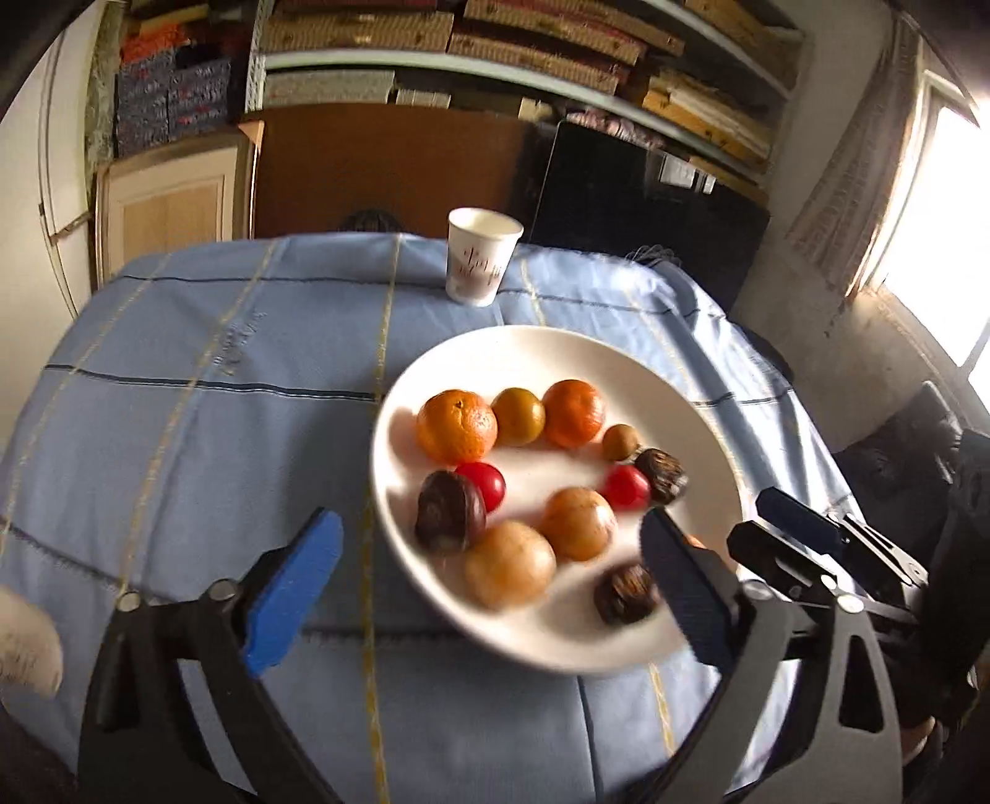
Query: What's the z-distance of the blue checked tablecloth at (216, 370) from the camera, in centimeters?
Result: Approx. 24.8cm
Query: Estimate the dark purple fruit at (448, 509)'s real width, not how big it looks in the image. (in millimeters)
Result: Approx. 35mm
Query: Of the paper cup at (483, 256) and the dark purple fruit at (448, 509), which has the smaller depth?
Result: The dark purple fruit
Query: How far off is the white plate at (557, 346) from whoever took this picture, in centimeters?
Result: Approx. 31.3cm
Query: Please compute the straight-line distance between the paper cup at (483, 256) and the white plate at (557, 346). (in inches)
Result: Approx. 4.4in
